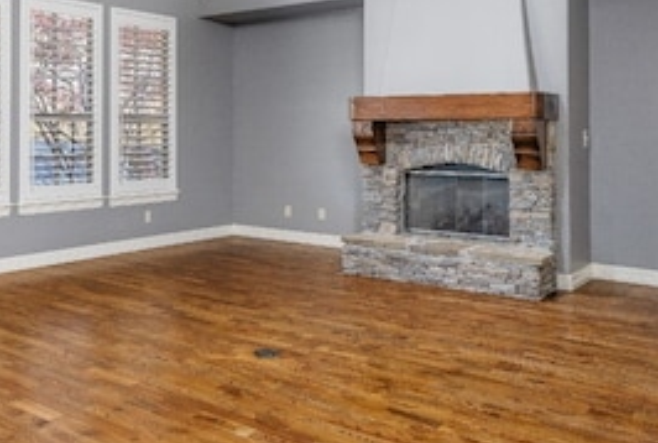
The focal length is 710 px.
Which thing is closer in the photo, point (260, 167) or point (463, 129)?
point (463, 129)

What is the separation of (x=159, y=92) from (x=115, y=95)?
2.23 ft

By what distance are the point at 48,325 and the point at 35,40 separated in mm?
2894

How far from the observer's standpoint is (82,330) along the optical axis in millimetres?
4347

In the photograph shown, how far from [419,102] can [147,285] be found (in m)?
2.77

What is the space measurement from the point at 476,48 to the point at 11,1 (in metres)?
4.02

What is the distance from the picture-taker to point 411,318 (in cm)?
510

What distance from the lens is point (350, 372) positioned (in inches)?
154

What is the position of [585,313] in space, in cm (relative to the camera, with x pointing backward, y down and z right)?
(-546, 57, 166)

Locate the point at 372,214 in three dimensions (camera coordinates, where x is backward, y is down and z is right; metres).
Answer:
(-6.87, -0.10, 0.34)

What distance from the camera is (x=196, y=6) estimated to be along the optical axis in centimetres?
766

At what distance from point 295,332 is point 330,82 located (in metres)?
3.88

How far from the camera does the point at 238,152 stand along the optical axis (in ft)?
27.6

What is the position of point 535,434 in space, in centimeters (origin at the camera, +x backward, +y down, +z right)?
(-328, 83, 79)

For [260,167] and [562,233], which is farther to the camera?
[260,167]

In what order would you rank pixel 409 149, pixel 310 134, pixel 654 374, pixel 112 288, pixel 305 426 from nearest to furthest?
1. pixel 305 426
2. pixel 654 374
3. pixel 112 288
4. pixel 409 149
5. pixel 310 134

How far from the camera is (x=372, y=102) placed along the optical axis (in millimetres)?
6485

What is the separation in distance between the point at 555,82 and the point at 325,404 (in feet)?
12.3

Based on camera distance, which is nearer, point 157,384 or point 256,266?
point 157,384

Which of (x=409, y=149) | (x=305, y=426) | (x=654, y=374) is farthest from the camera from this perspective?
(x=409, y=149)

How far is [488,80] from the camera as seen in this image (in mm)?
6098

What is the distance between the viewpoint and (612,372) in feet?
13.7

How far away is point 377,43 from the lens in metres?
6.66
